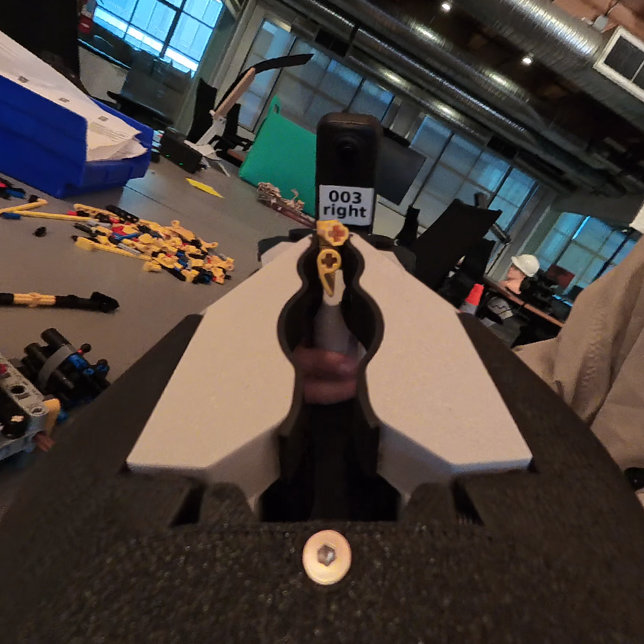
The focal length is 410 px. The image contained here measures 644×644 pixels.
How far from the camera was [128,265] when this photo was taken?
1.357 ft

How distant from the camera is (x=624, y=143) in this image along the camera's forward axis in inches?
175.66

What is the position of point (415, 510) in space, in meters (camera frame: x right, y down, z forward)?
(0.014, 0.026, 0.061)

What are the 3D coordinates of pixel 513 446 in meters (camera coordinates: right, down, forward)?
(0.032, 0.020, 0.069)

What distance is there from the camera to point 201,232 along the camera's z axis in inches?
24.65

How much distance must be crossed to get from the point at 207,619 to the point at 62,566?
0.074 ft

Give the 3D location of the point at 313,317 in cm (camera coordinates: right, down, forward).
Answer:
(-0.5, -0.6, 26.0)

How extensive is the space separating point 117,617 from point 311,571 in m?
0.022

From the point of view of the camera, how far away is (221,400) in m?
0.077

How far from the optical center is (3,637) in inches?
2.07

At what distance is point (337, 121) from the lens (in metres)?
0.252

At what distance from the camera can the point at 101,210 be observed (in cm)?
48.7

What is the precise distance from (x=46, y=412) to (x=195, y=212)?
1.951 ft

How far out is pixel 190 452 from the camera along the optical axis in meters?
0.070

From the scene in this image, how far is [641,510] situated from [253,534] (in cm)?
5.5

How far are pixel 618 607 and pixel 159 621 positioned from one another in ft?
0.176

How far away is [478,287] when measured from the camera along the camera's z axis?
2.167 meters
